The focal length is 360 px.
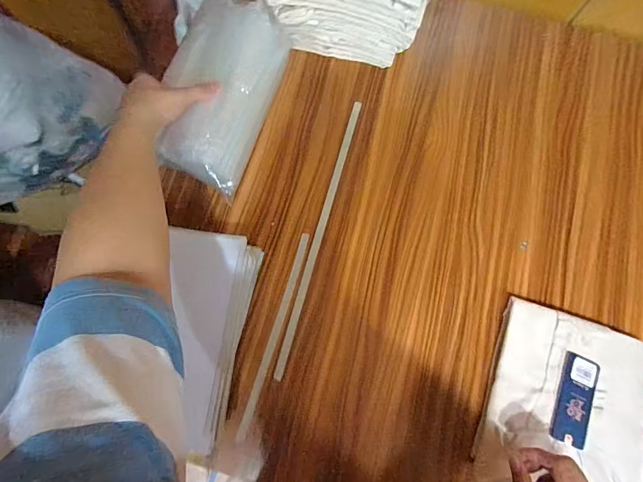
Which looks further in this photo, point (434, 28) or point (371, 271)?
point (434, 28)

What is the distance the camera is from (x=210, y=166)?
0.518 meters

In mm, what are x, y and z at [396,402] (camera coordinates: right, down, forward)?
(111, 239, 537)

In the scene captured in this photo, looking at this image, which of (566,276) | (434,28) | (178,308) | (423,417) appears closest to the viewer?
(178,308)

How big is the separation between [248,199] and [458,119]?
0.399 metres

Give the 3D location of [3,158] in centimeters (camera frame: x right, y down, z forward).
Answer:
(-88.2, -22.8, 99.4)

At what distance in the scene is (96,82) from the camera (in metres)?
1.067

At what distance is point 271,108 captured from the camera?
2.089 ft

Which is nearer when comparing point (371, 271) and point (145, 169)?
point (145, 169)

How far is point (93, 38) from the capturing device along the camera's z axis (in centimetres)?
134.3

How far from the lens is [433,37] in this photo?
68.1 cm

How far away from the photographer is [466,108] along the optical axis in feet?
2.148

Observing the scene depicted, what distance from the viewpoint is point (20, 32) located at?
3.314 ft

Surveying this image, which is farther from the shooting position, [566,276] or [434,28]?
[434,28]

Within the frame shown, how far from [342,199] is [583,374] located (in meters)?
0.435

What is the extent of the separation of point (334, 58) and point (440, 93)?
0.203 m

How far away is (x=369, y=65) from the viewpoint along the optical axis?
666 millimetres

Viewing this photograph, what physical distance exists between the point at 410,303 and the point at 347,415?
0.193 m

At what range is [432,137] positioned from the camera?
641mm

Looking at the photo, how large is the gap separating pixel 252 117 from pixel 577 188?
558mm

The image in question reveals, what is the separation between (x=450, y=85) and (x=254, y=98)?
36.2 centimetres

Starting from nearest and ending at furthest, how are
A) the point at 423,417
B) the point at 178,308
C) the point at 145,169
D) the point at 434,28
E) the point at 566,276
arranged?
the point at 145,169 < the point at 178,308 < the point at 423,417 < the point at 566,276 < the point at 434,28

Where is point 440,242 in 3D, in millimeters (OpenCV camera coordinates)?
(195, 3, 597)
